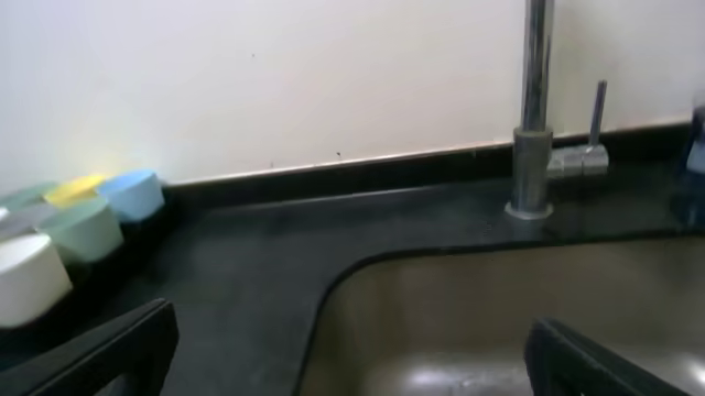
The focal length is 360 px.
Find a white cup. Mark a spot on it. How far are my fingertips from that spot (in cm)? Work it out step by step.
Where the fingertips would meet: at (352, 329), depth ~ 9.7 cm
White cup: at (35, 284), depth ~ 34.2 cm
Ahead = object depth - fingertip depth = 34.2 - 9.7 = 24.5 cm
Right of the fingertips ~ -30.1 cm
Down from the fingertips ~ 4.5 cm
Straight-line distance = sqrt(ahead**2 + right**2 + down**2) = sqrt(24.5**2 + (-30.1)**2 + 4.5**2) = 39.1 cm
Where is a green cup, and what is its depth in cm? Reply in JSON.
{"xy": [82, 229], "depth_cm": 39.9}
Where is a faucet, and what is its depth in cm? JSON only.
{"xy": [542, 163], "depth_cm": 35.8}
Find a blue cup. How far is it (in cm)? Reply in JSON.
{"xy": [130, 191], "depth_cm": 47.1}
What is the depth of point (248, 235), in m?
0.465
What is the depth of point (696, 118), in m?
0.381
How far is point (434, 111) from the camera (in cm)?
45.9
